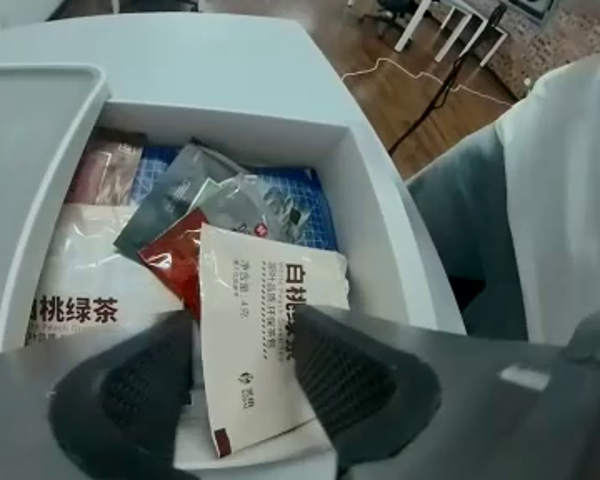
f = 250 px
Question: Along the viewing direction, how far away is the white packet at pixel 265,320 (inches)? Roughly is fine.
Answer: 5 in

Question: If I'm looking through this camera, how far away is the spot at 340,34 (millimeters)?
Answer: 1912 mm

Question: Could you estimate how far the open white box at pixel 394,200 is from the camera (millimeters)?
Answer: 144 mm

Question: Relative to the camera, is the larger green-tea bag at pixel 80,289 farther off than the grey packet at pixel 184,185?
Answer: No

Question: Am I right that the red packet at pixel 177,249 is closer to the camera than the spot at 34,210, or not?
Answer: No

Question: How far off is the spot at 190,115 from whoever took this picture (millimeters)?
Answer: 118 mm

